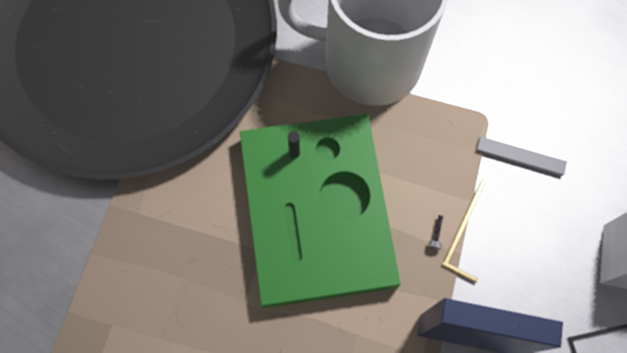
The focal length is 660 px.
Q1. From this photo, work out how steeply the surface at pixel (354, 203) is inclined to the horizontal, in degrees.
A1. 0

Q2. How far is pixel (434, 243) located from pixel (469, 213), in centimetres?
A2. 4

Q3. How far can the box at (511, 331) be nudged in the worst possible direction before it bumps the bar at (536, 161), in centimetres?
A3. 12

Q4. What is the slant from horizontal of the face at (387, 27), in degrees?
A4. 0

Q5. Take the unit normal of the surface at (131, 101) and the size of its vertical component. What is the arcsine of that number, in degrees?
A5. 90

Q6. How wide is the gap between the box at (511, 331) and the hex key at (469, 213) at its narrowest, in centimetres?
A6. 3

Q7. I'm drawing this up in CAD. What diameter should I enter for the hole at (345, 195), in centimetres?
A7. 4

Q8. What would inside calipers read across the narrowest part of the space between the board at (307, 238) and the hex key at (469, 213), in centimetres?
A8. 3

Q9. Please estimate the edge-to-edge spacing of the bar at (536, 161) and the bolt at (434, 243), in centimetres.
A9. 6

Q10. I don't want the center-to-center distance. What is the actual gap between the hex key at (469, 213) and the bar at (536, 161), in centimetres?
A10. 2

